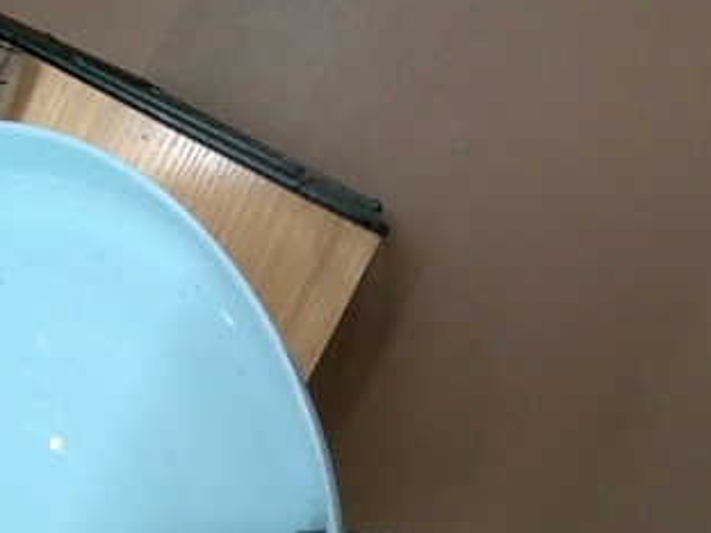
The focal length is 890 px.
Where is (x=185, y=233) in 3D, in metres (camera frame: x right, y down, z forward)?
(-0.033, -0.007, 0.176)

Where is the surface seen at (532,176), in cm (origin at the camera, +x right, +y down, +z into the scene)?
(10.1, -5.1, 50.0)

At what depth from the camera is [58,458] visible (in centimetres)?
18.9

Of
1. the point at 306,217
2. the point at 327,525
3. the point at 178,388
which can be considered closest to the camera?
the point at 327,525

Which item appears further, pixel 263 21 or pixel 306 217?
pixel 263 21

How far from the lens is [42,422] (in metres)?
0.190

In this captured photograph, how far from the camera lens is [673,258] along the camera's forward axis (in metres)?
0.502

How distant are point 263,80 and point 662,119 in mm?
227

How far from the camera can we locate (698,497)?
51.5 cm

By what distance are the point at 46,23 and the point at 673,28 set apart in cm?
35.1

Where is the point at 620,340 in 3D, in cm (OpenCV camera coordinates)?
(15.5, 4.3, 50.8)

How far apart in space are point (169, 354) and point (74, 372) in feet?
0.074

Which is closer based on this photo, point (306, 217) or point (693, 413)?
point (306, 217)

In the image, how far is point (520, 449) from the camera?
516 mm

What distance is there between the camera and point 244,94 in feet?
1.642

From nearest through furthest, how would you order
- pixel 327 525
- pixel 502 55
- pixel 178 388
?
pixel 327 525, pixel 178 388, pixel 502 55

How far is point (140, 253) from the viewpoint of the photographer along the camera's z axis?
7.14 inches

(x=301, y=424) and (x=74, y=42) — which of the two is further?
(x=74, y=42)

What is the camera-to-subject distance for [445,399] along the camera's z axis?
51.5 centimetres

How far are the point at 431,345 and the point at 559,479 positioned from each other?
0.366ft

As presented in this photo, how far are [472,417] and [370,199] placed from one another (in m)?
0.141

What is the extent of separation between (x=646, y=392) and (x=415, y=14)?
10.07 inches

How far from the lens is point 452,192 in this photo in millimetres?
502
